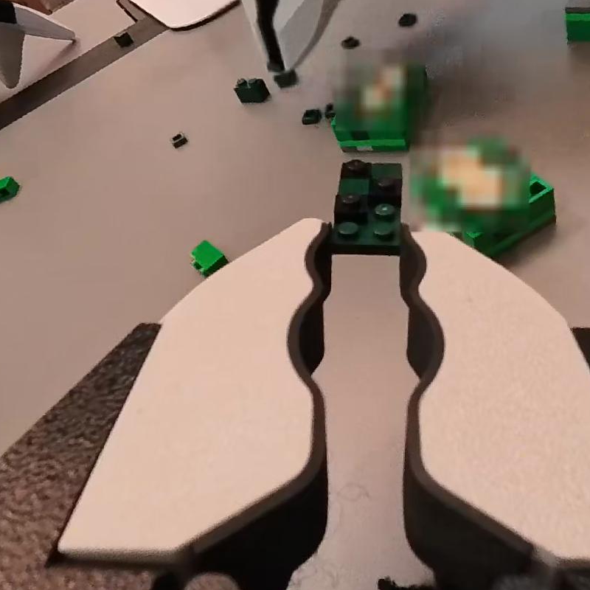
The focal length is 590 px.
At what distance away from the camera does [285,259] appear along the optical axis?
11.1 centimetres

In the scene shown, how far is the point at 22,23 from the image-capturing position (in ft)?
1.510

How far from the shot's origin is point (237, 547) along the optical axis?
0.069 meters

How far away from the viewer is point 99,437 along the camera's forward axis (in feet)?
0.262

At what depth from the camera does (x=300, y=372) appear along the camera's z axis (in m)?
0.089

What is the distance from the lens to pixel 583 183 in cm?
20.0

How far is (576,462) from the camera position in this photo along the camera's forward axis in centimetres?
7.1

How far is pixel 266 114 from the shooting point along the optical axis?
314 millimetres

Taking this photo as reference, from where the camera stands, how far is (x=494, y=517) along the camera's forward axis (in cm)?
6.6
